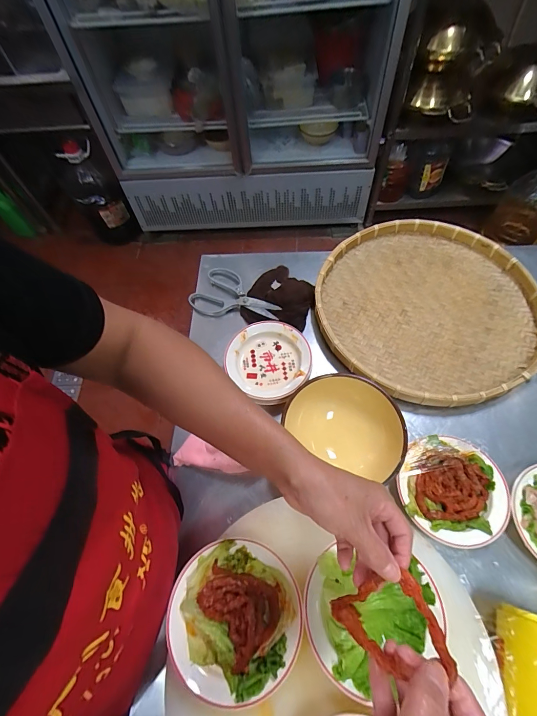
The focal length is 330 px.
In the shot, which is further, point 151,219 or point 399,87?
point 151,219

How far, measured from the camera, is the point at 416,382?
0.604 metres

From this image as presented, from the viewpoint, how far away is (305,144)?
1.356 meters

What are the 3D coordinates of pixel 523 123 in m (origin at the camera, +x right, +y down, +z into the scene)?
(0.926, -0.853, 1.206)

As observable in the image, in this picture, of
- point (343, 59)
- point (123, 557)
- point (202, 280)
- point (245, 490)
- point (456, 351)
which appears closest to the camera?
point (123, 557)

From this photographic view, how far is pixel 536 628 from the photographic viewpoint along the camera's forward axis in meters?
0.367

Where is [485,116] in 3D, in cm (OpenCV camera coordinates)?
(81.3, -90.7, 124.4)

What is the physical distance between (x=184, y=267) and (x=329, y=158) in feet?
2.809

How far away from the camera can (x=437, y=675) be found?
221 mm

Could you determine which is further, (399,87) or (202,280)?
(399,87)

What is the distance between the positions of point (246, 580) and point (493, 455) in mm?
426

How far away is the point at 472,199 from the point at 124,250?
5.313 feet

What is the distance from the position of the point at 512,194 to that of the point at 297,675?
1779 millimetres

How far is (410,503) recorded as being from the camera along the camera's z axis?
0.490 meters

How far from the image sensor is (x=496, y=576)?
0.467 metres

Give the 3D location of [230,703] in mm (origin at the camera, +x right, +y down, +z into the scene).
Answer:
(-40, 361, 346)

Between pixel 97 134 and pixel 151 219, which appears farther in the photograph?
pixel 151 219

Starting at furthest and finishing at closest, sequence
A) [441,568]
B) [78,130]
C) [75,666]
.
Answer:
1. [78,130]
2. [441,568]
3. [75,666]

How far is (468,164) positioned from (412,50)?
587 millimetres

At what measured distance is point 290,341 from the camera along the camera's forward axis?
2.026 ft

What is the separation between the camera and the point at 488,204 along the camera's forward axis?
1483 millimetres

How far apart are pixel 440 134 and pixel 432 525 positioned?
4.568 feet

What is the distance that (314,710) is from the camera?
14.10 inches
